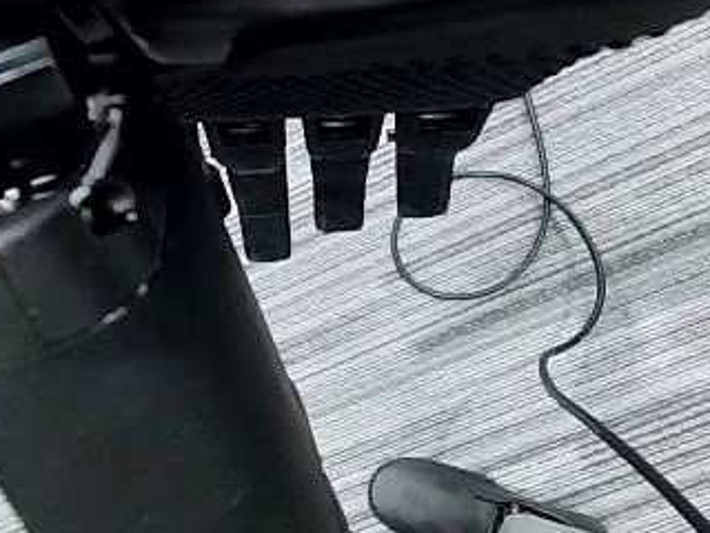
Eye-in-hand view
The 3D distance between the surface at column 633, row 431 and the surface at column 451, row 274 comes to 20.7 centimeters.
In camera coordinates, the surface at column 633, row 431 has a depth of 63.1 centimeters.
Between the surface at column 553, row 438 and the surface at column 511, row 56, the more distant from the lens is the surface at column 553, row 438.
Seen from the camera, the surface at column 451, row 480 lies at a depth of 61.1 centimeters.
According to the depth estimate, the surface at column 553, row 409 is 64.0 centimeters from the camera.
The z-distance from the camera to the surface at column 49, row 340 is 6.1 centimeters.
